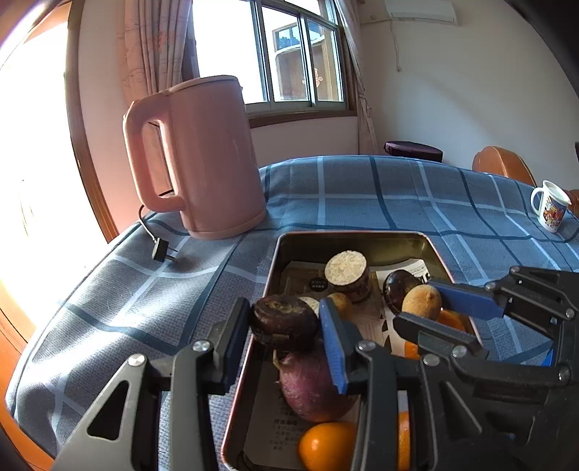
Operator: Which of the surface at (354, 158) or the surface at (338, 94) is the shorter distance from the camera?
Robot: The surface at (354, 158).
Operator: Estimate depth: the surface at (294, 420). In centimetres, please.
Robot: About 11 cm.
Operator: In this picture, how far from the camera is the surface at (295, 116), in centimetres?
Robot: About 133 cm.
Operator: Can you tell me which is farther away, the surface at (118, 274) or the surface at (289, 349)?
Robot: The surface at (118, 274).
Operator: What distance separates the surface at (391, 342) from the camera, in centimetres?
Robot: About 15 cm.
Operator: Checking: how far is the surface at (295, 116) from the surface at (391, 342), in centimetres?
Robot: About 153 cm.
